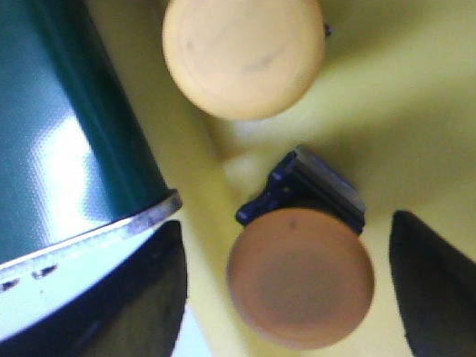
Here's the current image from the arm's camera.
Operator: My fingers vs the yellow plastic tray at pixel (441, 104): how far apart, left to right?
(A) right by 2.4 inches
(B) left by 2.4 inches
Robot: (A) right by 2.4 inches
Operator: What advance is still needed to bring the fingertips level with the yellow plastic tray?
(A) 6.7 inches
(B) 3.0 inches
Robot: (B) 3.0 inches
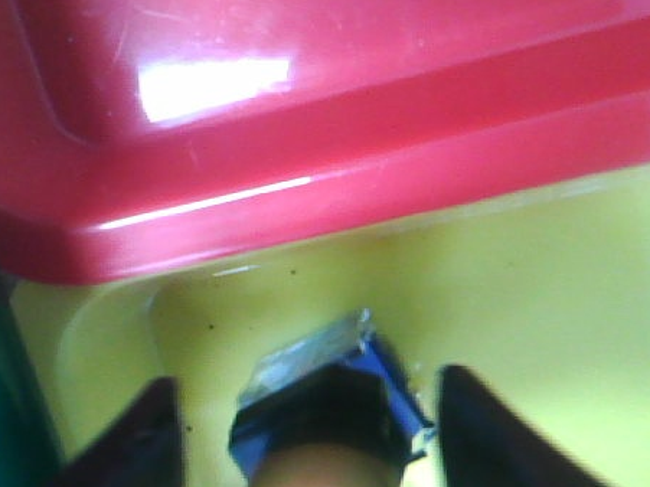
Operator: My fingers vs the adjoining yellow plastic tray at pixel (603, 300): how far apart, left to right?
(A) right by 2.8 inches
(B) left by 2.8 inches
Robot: (A) right by 2.8 inches
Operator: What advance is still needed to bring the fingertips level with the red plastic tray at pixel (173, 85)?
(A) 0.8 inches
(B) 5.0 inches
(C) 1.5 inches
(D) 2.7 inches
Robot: (D) 2.7 inches
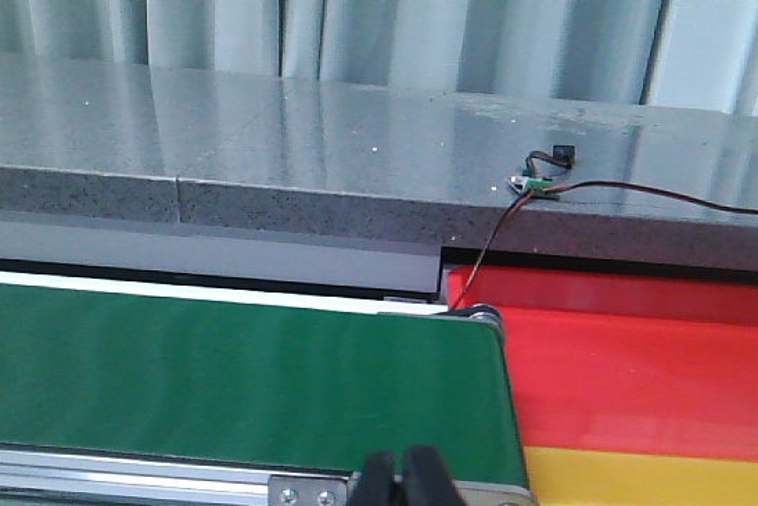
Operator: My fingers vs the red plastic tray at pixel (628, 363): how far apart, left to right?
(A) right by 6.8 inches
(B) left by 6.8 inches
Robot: (A) right by 6.8 inches
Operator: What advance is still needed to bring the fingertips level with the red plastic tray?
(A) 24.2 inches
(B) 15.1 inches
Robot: (B) 15.1 inches
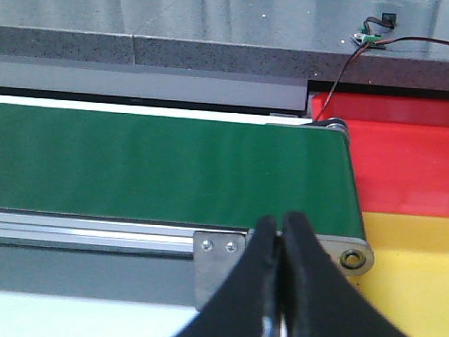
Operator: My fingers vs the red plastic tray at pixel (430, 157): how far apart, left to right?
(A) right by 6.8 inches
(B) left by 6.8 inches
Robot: (A) right by 6.8 inches
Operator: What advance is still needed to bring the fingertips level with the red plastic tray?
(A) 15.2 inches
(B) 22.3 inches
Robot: (A) 15.2 inches
